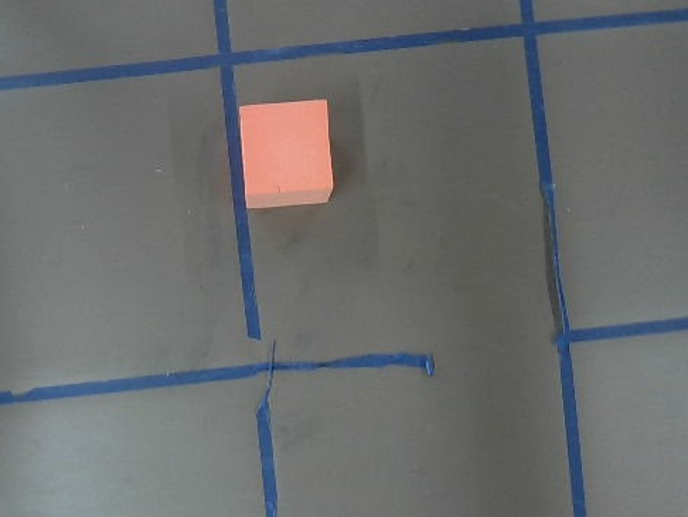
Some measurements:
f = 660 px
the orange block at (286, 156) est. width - 59 millimeters
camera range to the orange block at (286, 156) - 448 millimeters
